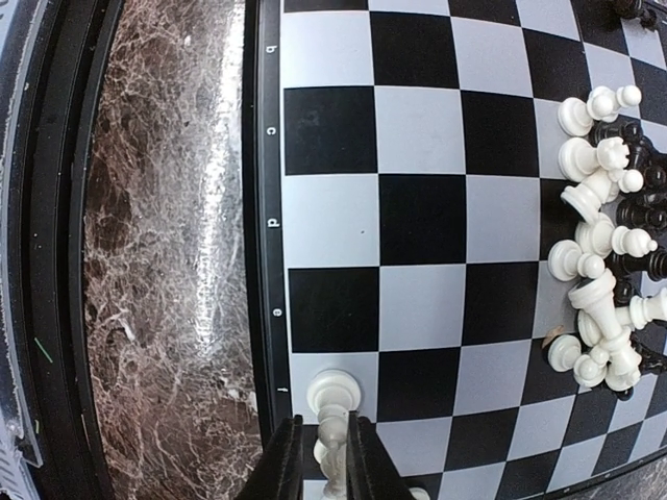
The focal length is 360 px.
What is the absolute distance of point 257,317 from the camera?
0.124 metres

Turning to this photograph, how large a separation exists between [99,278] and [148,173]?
0.054 meters

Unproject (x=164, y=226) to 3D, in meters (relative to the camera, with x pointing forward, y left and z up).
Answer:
(0.138, 0.066, 0.010)

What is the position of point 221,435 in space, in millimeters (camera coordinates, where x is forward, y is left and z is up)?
(149, 49, -88)

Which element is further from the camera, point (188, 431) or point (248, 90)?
point (188, 431)

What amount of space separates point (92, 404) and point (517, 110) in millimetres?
240

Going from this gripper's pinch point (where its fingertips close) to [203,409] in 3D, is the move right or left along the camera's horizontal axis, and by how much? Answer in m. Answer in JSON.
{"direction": "left", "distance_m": 0.056}

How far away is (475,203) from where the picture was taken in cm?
11.8

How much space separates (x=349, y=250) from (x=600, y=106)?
105 millimetres

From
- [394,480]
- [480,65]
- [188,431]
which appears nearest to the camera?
[394,480]

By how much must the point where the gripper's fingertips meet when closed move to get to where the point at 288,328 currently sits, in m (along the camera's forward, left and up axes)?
(0.031, 0.013, 0.024)

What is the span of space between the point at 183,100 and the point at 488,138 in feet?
0.395

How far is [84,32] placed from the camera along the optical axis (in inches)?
5.01

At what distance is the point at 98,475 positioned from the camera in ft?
0.514

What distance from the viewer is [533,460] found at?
5.15 inches

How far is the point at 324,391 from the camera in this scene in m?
0.118

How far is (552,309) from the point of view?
0.121 meters

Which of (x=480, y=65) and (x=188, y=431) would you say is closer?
(x=480, y=65)

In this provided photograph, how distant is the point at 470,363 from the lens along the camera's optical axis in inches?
4.90

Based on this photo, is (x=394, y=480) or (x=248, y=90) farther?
(x=248, y=90)

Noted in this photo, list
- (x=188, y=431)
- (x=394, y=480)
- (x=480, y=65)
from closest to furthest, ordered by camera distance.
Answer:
(x=394, y=480) → (x=480, y=65) → (x=188, y=431)

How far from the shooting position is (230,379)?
0.145m

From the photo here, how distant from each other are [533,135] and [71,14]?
8.90 inches

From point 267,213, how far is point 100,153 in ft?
0.289

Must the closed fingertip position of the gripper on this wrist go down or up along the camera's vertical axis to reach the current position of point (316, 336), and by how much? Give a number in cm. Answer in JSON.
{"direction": "up", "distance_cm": 2.1}

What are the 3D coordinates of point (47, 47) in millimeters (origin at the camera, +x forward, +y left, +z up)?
(127, 146, 107)

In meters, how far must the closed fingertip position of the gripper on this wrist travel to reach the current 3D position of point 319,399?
0.024
